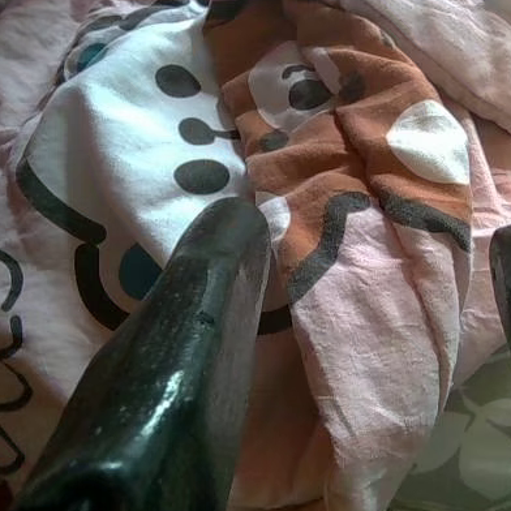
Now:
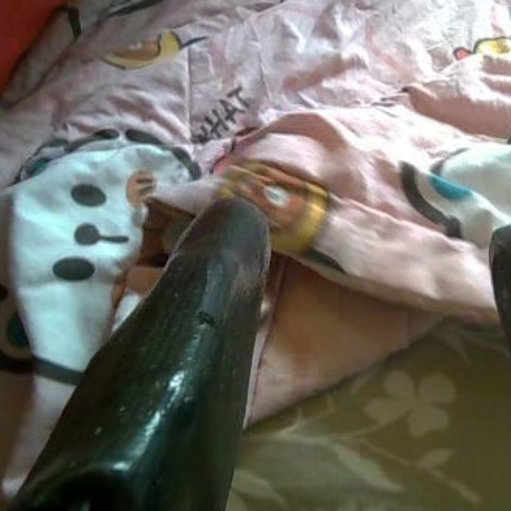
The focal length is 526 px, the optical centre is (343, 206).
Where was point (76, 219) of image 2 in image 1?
[172, 114]
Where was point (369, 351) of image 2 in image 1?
out of view
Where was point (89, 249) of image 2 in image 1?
[209, 150]
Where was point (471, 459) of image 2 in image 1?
out of view
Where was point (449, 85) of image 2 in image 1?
out of view
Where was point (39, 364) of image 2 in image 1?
hidden
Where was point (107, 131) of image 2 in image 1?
out of view
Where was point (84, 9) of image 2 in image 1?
out of view
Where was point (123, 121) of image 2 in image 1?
out of view
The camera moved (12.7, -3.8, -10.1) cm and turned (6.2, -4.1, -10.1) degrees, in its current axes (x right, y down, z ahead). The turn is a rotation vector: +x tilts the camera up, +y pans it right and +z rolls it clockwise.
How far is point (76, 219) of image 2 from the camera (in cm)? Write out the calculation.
Same point in image 1: (172, 114)
Lens distortion: small
Without the rotation = (172, 114) rotated by (-6.2, 4.1, 10.1) degrees = (228, 149)
Disparity in x = 228 - 76 = 152 px
Pixels from centre = 228 - 343 = -115 px
Depth = (focal length * move right - pixels from centre * move ahead) / disparity = (526 * 12.7 - (-115) * (-10.1)) / 152 = (6680.2 - 1161.5) / 152 = 5518.7 / 152 = 36.3 cm
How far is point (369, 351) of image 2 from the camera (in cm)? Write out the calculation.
Same point in image 1: out of view, so can't triangulate
Depth ~ 32.4 cm
